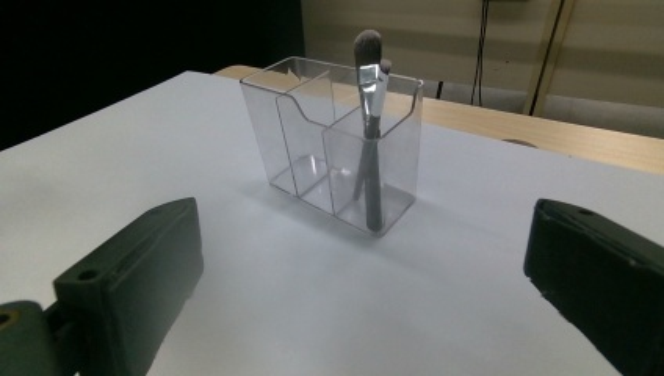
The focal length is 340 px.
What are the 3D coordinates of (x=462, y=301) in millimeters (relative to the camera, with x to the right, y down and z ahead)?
(80, 70, 206)

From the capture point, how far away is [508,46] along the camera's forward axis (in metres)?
1.24

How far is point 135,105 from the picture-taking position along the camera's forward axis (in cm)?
50.6

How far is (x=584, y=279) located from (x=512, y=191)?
0.22 meters

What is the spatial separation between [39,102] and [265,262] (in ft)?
2.57

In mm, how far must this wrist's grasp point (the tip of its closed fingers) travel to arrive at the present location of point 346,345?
117

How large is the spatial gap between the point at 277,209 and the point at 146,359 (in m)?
0.23

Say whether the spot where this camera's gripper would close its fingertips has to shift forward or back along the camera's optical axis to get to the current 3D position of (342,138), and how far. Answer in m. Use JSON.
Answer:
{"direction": "forward", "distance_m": 0.104}

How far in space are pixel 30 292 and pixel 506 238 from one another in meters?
0.35

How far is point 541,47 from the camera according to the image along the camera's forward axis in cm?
119.5

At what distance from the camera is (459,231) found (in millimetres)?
250

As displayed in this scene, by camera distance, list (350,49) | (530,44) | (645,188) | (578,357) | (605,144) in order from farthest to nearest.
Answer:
(350,49) → (530,44) → (605,144) → (645,188) → (578,357)

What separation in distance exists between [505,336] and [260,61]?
118.7 cm

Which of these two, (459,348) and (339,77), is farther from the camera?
(339,77)

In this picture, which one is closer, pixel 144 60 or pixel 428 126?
pixel 428 126

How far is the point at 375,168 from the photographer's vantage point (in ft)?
0.70

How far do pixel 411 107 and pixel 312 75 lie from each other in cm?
9.6

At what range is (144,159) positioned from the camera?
0.38 m

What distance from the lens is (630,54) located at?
106.9 cm

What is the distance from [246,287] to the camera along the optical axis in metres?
0.23

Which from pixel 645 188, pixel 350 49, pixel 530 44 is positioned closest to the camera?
pixel 645 188

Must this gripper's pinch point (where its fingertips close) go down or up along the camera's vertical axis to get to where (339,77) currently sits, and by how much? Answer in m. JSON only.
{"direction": "up", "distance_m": 0.093}

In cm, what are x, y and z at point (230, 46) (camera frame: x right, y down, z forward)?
(-31.7, -44.5, 107.1)

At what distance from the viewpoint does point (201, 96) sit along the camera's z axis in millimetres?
506

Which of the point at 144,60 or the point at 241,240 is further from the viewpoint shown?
the point at 144,60

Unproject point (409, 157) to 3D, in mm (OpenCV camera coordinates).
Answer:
(56, -21, 242)

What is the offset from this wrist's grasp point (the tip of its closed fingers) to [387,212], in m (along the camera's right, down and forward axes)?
(0.032, 0.012, 0.135)
